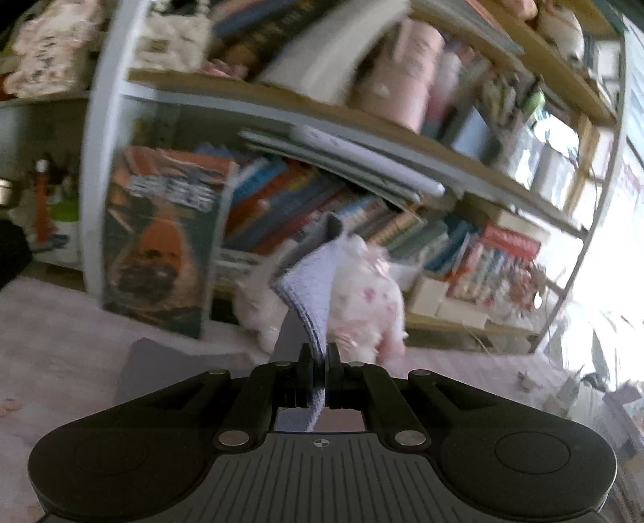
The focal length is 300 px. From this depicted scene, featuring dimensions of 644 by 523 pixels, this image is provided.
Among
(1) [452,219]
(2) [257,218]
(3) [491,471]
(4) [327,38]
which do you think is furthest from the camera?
(1) [452,219]

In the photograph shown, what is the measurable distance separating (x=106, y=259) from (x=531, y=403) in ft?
2.356

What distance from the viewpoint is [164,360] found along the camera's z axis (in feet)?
1.000

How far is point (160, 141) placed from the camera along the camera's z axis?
516mm

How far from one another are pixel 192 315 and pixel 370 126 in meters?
0.328

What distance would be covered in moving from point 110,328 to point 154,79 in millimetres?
330

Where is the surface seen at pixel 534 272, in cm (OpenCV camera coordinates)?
(47.3, -1.1, 55.5)

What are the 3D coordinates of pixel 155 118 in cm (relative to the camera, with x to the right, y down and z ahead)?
(-34.2, -32.2, 48.0)

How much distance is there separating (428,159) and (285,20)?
335 millimetres

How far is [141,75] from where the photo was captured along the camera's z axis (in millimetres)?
266

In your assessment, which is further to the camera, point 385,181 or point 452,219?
point 452,219

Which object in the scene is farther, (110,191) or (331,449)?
(110,191)

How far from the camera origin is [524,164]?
0.378 meters

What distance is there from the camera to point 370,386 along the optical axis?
8.6 cm

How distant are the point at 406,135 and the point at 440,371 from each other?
364 mm

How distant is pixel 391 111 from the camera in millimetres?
332

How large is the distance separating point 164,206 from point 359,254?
244mm

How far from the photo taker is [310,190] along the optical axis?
445 millimetres

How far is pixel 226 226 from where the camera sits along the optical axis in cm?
44.0

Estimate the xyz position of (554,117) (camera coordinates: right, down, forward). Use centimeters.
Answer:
(44.3, -30.6, 38.5)

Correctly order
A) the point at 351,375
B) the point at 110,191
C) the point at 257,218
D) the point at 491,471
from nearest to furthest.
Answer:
the point at 491,471 < the point at 351,375 < the point at 110,191 < the point at 257,218

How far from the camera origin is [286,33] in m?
0.320

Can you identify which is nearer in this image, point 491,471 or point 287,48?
point 491,471
